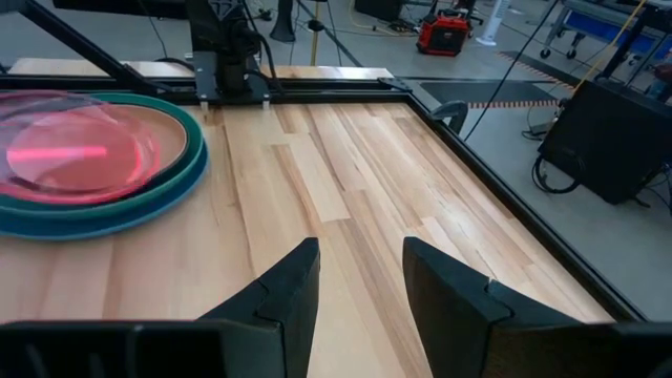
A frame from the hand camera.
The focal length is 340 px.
closer to viewer pixel (255,84) vs pixel (173,143) = pixel (173,143)
more remote of pixel (201,54) and pixel (641,236) = pixel (641,236)
pixel (490,138) distance from viewpoint = 244 cm
pixel (515,249) camera range = 45 cm
depth of pixel (22,235) = 32 cm
line length pixel (22,235) to pixel (515,249) = 56 cm
Distance (pixel (173,143), pixel (641,236)) = 239 cm
